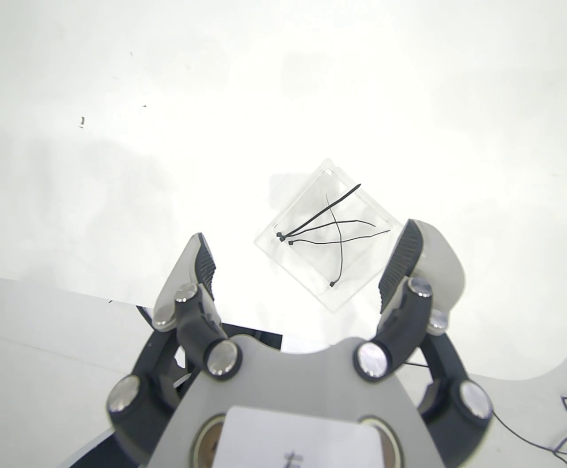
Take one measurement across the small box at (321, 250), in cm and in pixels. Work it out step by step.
Physical size ≈ 11.6 cm
Edges: (296, 279), (369, 197)
Size in pixels = sqrt((369 - 296)^2 + (279 - 197)^2) = 110 px
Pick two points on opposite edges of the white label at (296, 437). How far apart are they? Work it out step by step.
Physical size ≈ 3.4 cm
Edges: (220, 437), (379, 437)
Size in pixels = 379 - 220 = 159 px
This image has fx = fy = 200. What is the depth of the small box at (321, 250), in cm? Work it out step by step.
Depth = focal length * physical size / size in pixels = 200 * 11.6 / 110 = 21.1 cm
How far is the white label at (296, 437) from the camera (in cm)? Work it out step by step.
Depth = focal length * physical size / size in pixels = 200 * 3.4 / 159 = 4.3 cm
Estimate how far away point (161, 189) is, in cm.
21.9
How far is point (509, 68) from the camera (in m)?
0.155
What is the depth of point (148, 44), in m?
0.191
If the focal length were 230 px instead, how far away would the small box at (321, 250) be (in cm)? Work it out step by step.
Depth = focal length * physical size / size in pixels = 230 * 11.6 / 110 = 24.3 cm
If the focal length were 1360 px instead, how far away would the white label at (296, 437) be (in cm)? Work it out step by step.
Depth = focal length * physical size / size in pixels = 1360 * 3.4 / 159 = 29.1 cm
